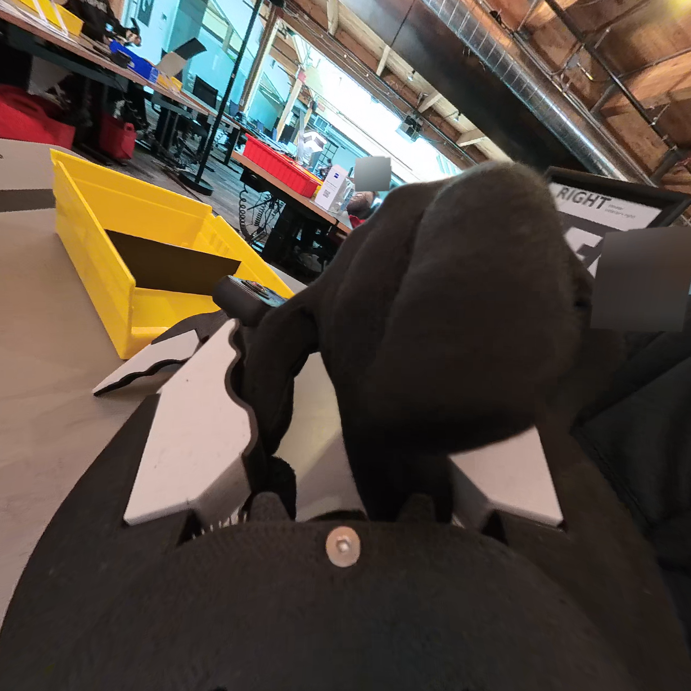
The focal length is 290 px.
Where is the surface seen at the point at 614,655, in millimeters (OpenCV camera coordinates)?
(38, 44, 41)

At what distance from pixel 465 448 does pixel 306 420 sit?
341 mm

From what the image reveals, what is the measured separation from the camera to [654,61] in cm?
281.9

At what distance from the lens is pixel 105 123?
2.542 metres

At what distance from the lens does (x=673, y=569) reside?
0.197 metres

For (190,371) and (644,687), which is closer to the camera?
(644,687)

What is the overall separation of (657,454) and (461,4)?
4112 mm

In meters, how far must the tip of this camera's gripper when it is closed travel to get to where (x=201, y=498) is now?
0.107

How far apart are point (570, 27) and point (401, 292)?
13.371ft

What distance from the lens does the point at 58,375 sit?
262 mm

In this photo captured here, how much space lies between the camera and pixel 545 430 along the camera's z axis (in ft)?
0.245

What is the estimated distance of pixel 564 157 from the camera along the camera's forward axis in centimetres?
376.4

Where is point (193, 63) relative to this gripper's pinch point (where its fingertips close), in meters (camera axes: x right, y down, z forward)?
(-2.420, -4.477, 4.473)

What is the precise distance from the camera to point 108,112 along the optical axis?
2.550 m

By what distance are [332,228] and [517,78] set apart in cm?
302.3

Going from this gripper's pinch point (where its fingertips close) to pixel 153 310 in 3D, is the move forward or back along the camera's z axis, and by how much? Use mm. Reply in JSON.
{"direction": "forward", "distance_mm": 237}

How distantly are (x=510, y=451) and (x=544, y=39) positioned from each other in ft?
16.050

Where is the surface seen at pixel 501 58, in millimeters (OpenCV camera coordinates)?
(1559, -2858, 2890)

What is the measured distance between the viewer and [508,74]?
298.8 cm

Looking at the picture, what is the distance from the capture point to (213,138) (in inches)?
122.44

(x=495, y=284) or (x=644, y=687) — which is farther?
(x=495, y=284)

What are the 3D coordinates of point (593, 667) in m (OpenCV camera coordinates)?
(0.032, 0.042, 0.038)

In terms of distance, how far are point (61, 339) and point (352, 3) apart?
4.671 meters

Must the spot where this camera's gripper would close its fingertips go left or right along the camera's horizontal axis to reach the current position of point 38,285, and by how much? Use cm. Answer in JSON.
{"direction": "left", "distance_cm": 34.2}

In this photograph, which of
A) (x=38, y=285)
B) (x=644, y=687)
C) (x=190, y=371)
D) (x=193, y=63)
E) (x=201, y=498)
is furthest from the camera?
(x=193, y=63)

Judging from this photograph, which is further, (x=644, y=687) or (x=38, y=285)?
(x=38, y=285)

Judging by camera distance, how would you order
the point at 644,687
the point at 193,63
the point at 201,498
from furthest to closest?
the point at 193,63
the point at 201,498
the point at 644,687
